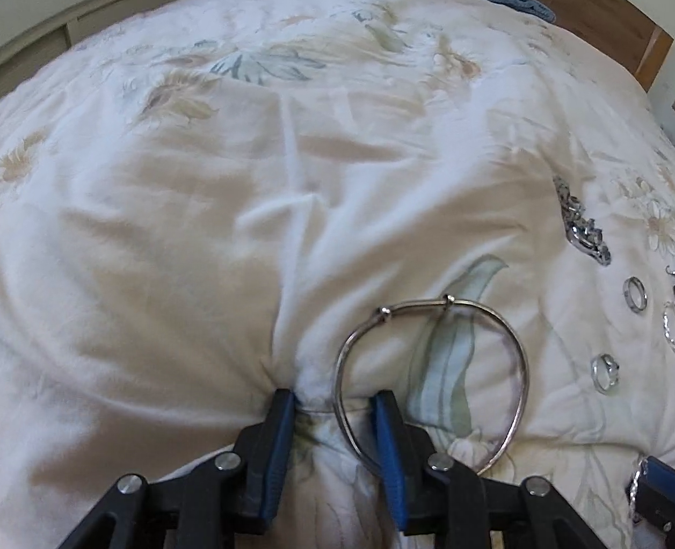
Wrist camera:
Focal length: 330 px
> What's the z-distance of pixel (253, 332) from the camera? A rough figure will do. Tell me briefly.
Pixel (253, 332) has a depth from the camera of 0.10 metres.
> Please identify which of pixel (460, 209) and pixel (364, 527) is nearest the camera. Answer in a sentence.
For pixel (460, 209) versus pixel (364, 527), closer to the camera is pixel (364, 527).
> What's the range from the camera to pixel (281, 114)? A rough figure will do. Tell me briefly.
The depth at pixel (281, 114) is 0.14 metres.
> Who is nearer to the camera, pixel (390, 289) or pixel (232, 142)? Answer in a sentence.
Looking at pixel (390, 289) and pixel (232, 142), the camera sits closer to pixel (390, 289).
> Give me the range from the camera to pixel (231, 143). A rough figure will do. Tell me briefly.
The depth of pixel (231, 143) is 0.13 metres.
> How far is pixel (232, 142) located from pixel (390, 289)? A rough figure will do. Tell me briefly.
The estimated distance from pixel (390, 289) to pixel (232, 142) is 0.09 metres.
